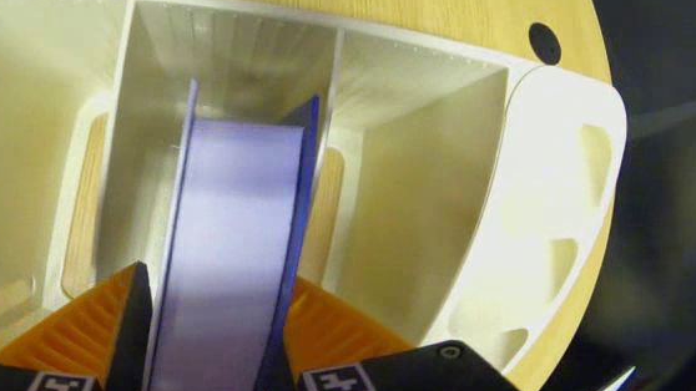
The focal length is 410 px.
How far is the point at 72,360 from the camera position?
0.261 feet

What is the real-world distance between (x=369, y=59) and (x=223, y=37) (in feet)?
0.213

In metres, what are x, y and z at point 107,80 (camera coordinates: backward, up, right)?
(-0.222, 0.086, -0.160)

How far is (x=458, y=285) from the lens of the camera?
190mm

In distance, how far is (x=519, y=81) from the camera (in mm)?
171

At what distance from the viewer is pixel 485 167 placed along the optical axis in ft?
0.613

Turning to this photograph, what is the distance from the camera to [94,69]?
0.639 ft

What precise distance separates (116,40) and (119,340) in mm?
151

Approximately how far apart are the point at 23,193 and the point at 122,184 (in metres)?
0.113

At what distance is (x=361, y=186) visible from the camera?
334 mm

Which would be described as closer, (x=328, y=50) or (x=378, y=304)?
(x=328, y=50)

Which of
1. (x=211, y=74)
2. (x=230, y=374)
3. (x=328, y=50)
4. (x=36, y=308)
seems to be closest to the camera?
(x=230, y=374)

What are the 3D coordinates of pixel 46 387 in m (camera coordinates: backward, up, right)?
(-0.060, -0.054, -0.056)

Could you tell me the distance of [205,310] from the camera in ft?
0.354

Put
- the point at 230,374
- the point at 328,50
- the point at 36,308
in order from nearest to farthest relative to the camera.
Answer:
the point at 230,374
the point at 328,50
the point at 36,308

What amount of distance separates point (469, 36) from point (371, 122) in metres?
0.192

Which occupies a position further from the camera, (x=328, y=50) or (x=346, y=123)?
(x=346, y=123)

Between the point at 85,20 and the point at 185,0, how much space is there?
5.4cm

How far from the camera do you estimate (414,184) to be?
0.838ft

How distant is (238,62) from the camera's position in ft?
0.579

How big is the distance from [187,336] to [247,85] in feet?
0.538

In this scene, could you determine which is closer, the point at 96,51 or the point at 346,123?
the point at 96,51

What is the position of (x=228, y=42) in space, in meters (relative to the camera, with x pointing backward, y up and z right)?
(-0.152, 0.073, -0.048)
